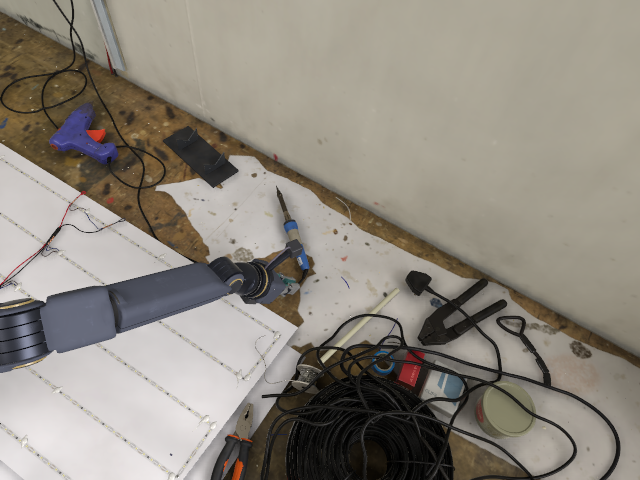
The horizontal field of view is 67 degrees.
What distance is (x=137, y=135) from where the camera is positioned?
1.207 m

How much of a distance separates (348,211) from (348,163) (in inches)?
5.04

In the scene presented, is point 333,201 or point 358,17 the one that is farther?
point 333,201

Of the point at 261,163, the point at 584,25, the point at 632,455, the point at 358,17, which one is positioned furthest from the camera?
the point at 261,163

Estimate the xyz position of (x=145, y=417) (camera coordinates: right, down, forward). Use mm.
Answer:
(-306, 311, 840)

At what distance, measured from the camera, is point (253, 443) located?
84.4cm

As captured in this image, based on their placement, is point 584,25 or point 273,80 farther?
point 273,80

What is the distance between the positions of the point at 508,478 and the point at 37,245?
1017 millimetres

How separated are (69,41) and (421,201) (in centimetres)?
107.3

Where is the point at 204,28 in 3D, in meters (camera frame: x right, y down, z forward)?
(-0.241, -0.442, 1.000)

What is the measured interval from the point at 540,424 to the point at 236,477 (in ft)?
1.861

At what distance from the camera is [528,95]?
721 millimetres

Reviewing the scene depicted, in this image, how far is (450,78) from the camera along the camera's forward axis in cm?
77.2

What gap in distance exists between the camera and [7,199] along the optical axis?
105.8 centimetres

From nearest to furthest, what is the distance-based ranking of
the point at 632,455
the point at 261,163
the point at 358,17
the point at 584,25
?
the point at 584,25 → the point at 358,17 → the point at 632,455 → the point at 261,163

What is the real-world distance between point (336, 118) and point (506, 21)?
39.0cm

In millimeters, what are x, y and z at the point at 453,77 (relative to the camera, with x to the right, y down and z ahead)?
(214, -261, 768)

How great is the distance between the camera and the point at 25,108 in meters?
1.224

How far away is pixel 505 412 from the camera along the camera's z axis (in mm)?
850

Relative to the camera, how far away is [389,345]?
0.918 m

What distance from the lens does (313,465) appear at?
758 millimetres

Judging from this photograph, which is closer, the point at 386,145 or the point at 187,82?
the point at 386,145

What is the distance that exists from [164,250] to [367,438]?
1.834 ft
